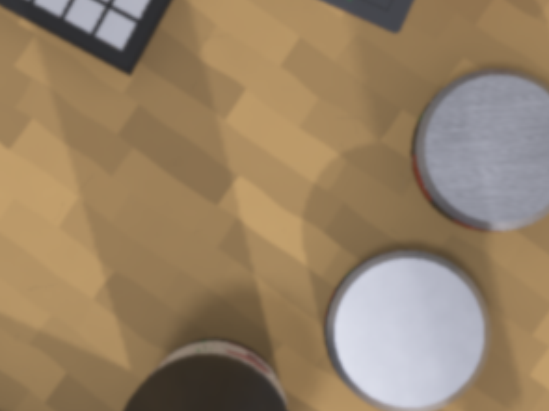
Depth to pixel <80, 38>, please. -> ~31.9 in
Tell me how far into the scene pixel <380, 270> sits, measured from the camera. -> ~31.0 in
What distance separates pixel <447, 160> from the camera? -> ~31.1 in
Camera-to-pixel <406, 261> range? -> ~31.0 in
What's the as-the-crow-flies distance from pixel <380, 270> to pixel <80, 38>? -> ~8.0 in
what depth is pixel <419, 168> at -> ~31.2 in
How much distance separates the camera from pixel <421, 302>? -> ~31.0 in
